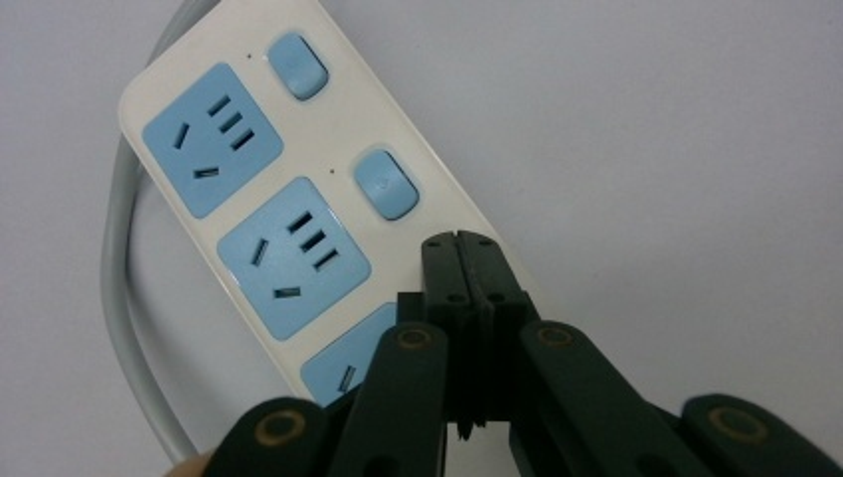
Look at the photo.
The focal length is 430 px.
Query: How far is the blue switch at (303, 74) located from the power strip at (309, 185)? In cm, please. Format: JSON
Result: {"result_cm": 3.1}
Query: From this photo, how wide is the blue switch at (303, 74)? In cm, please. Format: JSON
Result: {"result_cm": 1.2}
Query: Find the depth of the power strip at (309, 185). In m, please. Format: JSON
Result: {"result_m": 0.117}
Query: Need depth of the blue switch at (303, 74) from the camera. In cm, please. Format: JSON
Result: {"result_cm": 11.7}
